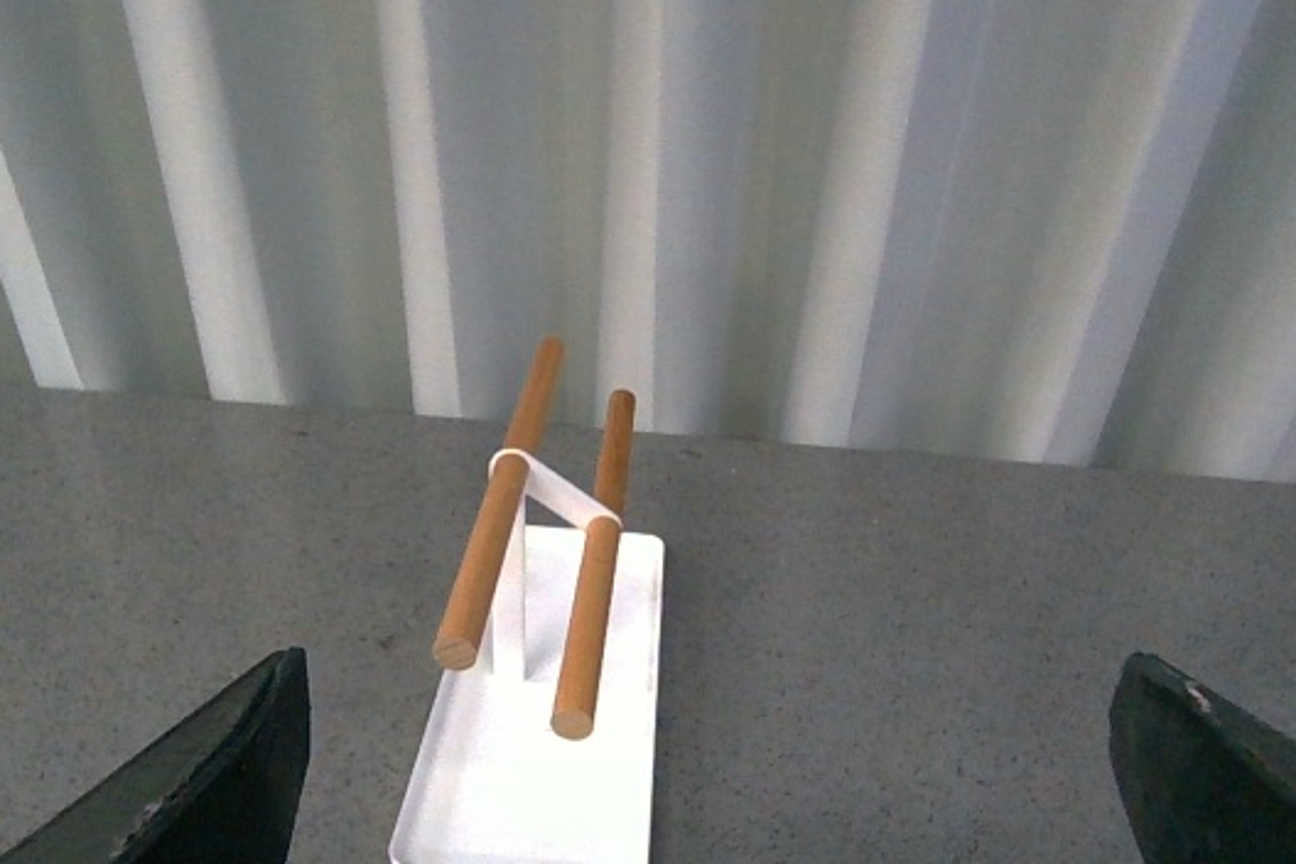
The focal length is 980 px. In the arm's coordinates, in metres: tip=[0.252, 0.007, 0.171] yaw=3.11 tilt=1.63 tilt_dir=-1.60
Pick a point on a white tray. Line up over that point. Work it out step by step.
White tray: at (528, 803)
Going straight down, the gripper lands: below the image
Error right in the image ≈ -0.038 m
Error up in the image ≈ 0.239 m
Image right, in the arm's axes = (cos(yaw), sin(yaw)) = (cos(3.11), sin(3.11)) = (-1.000, 0.032)
Image up, in the arm's axes = (-sin(yaw), cos(yaw)) = (-0.032, -1.000)
Move = error right × image right + error up × image up = -0.038 × (-1.000, 0.032) + 0.239 × (-0.032, -1.000) = (0.030, -0.240) m
Goal = tip + move = (0.252, 0.007) + (0.030, -0.240) = (0.282, -0.233) m
Length of the move = √(0.030² + (-0.240)²) = 0.242 m
Lined up already (within 0.02 m)? 0.242 ≥ 0.02, so no
